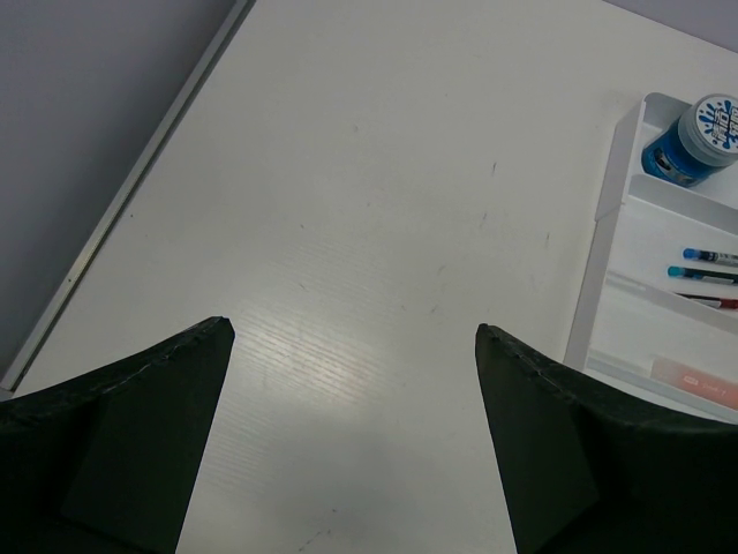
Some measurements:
Tell the distance of the fingers tips to the blue pen @ column 703, row 276. (in cm) Answer: About 42.5 cm.
